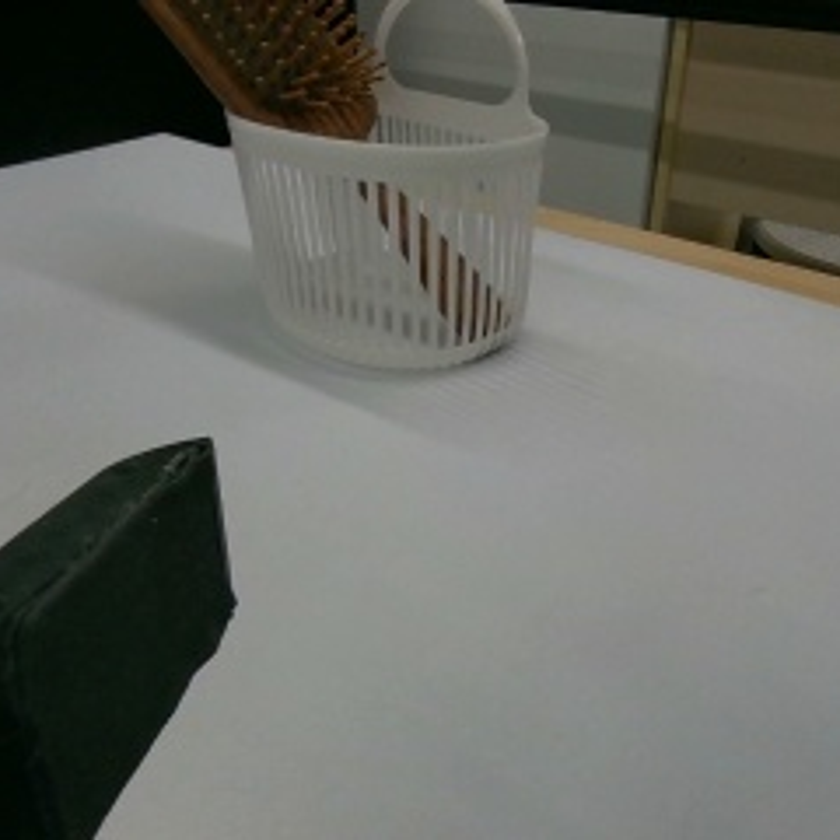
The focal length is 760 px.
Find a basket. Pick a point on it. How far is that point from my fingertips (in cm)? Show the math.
Where the fingertips would meet: pixel (566, 463), depth ≈ 11.2 cm
Basket: pixel (386, 236), depth ≈ 28.7 cm
Ahead = object depth − fingertip depth = 28.7 − 11.2 = 17.5 cm
Right of the fingertips ≈ -5.4 cm
Down from the fingertips ≈ -7.5 cm
Straight-line distance = √(ahead² + right² + down²) = √(17.5² + (-5.4)² + (-7.5)²) = 19.8 cm
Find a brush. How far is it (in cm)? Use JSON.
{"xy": [274, 54], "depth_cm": 30.2}
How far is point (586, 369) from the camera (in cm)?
33.2
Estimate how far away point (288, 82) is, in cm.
30.7
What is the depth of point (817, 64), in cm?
125.5
